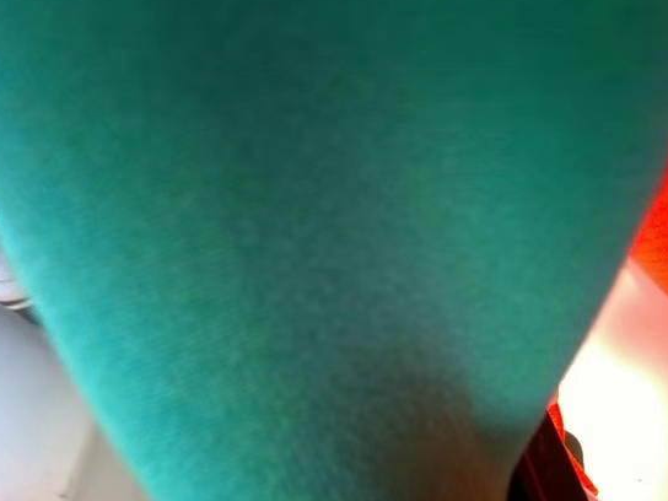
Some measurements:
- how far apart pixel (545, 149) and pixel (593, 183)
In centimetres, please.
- Close to 1cm.
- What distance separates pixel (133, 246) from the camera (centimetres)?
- 6cm, roughly.
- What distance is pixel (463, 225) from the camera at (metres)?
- Close to 0.06m.
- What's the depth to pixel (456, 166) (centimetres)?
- Pixel (456, 166) sits about 6cm away.
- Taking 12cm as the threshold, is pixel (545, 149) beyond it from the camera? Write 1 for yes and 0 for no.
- 0
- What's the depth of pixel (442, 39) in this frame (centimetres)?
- The depth is 6cm.
